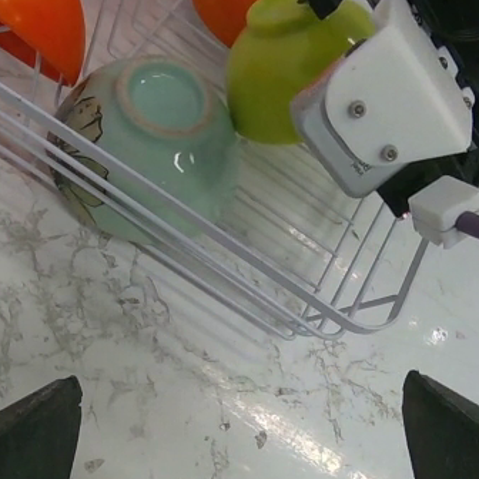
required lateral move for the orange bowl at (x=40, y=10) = left
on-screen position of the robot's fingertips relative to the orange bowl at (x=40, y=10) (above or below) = below
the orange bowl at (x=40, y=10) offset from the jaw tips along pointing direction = 206 mm
